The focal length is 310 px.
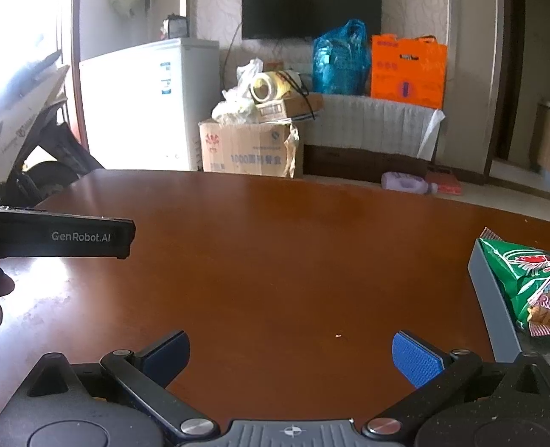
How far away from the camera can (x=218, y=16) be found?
198.5 centimetres

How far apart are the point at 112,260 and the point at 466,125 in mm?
2263

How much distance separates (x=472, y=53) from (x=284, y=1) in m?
1.311

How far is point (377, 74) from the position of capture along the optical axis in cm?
158.0

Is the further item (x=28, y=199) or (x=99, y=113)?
(x=99, y=113)

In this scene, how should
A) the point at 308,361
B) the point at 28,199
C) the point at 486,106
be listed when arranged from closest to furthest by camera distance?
the point at 308,361 → the point at 28,199 → the point at 486,106

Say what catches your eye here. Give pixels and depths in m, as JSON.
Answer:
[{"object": "table", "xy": [286, 255], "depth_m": 0.370}, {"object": "green snack bag", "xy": [540, 285], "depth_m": 0.190}, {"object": "gray box", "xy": [494, 306], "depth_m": 0.238}]

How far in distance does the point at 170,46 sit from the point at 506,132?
11.045 feet

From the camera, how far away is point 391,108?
1615 mm

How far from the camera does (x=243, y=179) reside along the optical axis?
0.586 meters

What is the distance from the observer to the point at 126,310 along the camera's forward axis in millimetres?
288

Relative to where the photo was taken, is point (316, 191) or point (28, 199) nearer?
point (316, 191)

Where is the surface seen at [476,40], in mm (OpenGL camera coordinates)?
(1328, 1295, -1547)

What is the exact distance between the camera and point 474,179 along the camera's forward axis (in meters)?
1.968

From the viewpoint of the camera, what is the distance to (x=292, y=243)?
393 millimetres

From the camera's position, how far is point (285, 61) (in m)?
2.028

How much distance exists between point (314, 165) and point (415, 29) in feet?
4.027

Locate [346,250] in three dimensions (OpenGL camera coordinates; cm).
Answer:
(8.7, -3.2, -37.7)
